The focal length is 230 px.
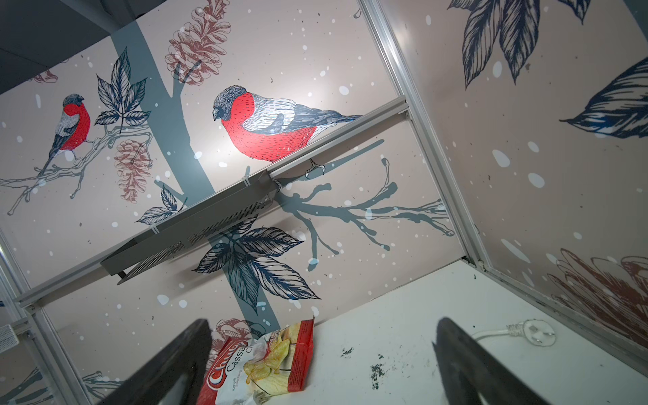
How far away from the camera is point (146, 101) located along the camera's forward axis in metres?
0.65

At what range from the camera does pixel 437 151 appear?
1.890 ft

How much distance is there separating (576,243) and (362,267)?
1.405ft

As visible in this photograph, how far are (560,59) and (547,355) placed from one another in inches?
13.29

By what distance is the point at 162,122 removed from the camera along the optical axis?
653 mm

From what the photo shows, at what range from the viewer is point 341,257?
65.0 centimetres

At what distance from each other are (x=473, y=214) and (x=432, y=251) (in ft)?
0.46

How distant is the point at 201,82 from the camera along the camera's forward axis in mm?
641

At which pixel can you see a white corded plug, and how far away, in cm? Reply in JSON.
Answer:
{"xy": [532, 333], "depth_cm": 32.0}

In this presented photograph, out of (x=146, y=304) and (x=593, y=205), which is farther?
(x=146, y=304)

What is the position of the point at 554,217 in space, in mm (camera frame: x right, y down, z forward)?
(335, 26, 328)

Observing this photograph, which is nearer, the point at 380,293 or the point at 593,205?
the point at 593,205

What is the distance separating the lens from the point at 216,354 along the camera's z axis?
671 millimetres

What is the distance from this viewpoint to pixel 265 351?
55.2 centimetres

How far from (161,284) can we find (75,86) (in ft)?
1.93

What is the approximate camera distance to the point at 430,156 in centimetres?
59.1

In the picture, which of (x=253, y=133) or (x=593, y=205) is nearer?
(x=593, y=205)

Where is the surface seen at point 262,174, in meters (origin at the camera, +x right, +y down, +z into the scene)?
(-0.143, -0.052, 0.536)
